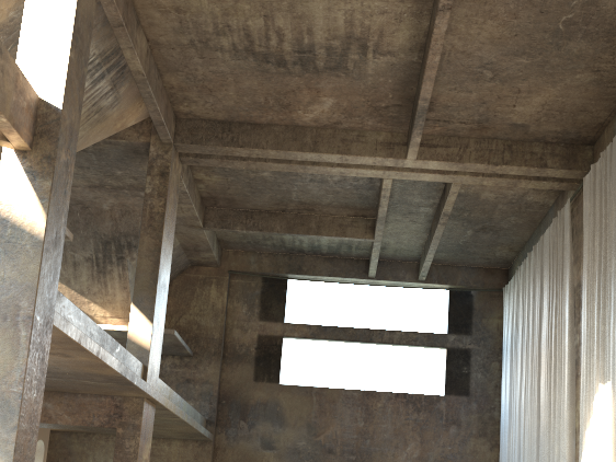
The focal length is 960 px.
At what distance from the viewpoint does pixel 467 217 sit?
23459 millimetres

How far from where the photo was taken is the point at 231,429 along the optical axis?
26.6 metres

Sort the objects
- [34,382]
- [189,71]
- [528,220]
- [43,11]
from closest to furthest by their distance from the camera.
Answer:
[34,382] → [43,11] → [189,71] → [528,220]

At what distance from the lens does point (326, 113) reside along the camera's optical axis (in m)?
18.4

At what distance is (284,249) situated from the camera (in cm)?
2735

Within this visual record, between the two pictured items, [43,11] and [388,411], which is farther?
[388,411]

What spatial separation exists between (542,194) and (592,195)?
12.8 feet

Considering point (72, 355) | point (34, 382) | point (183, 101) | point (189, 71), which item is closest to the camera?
point (34, 382)

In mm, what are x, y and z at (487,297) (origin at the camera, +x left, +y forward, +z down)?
(-5175, 27610, 1917)

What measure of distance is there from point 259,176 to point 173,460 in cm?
897

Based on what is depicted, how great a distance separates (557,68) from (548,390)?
725 centimetres

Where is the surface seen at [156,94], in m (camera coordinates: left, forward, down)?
(2.64, 17.17, -2.36)

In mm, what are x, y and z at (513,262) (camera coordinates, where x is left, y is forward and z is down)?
(-5740, 26768, 878)

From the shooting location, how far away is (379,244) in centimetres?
2434

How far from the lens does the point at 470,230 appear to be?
24419mm

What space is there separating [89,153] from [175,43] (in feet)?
14.9

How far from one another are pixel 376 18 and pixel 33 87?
5.75 m

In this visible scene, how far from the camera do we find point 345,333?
2738 cm

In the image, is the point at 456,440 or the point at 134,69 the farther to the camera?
the point at 456,440

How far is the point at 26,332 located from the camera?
1047 cm

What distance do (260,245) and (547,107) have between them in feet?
38.2

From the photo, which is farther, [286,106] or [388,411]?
[388,411]

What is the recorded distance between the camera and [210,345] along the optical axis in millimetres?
27046
